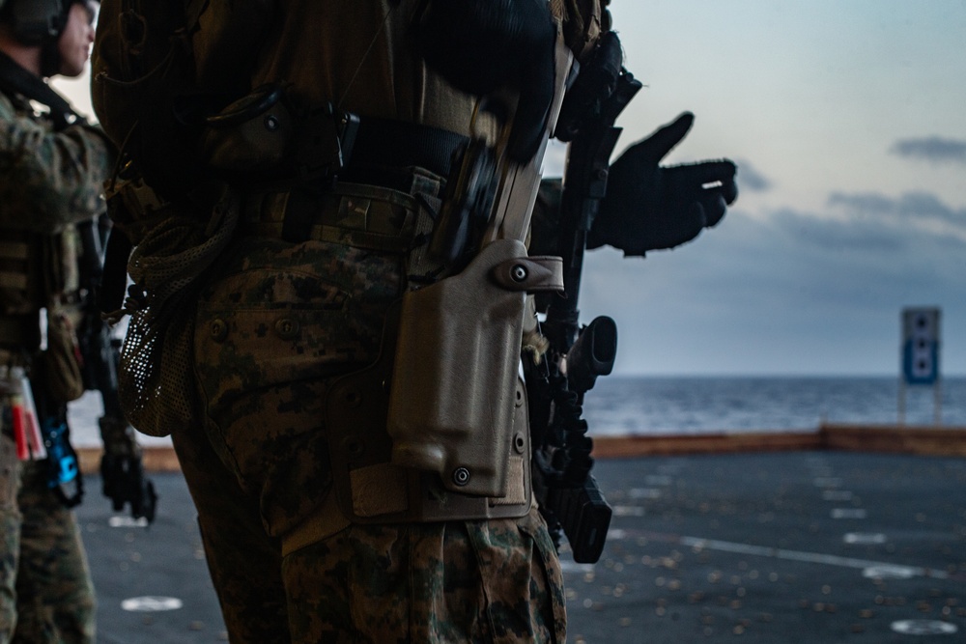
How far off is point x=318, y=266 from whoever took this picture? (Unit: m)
~1.522 meters.
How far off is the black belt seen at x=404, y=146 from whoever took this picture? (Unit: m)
~1.565 meters.
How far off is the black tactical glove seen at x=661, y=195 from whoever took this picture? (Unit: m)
~1.868 meters.
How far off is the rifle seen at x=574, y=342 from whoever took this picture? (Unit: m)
~1.802 meters.
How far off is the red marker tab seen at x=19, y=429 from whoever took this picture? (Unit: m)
~2.445 meters.
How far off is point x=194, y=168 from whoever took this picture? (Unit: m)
~1.631 meters.
